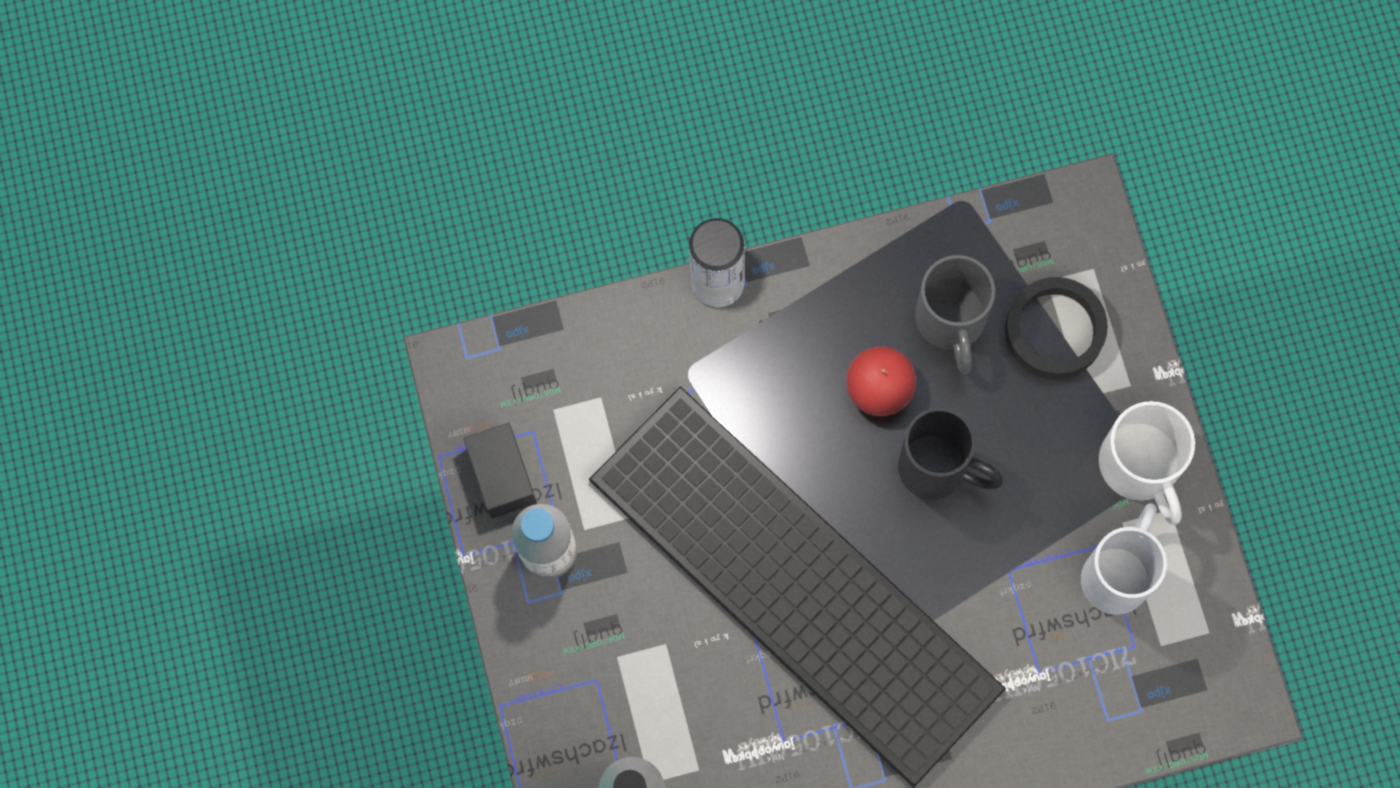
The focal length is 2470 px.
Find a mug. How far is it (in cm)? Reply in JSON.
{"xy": [955, 305], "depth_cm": 246.6}
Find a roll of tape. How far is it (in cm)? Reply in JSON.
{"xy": [1072, 293], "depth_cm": 245.3}
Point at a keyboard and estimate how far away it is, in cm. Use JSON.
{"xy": [798, 586], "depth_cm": 239.0}
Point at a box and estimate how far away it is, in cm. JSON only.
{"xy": [500, 470], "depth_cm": 239.2}
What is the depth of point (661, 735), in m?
2.372
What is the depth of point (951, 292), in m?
2.469
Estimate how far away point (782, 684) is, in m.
2.382
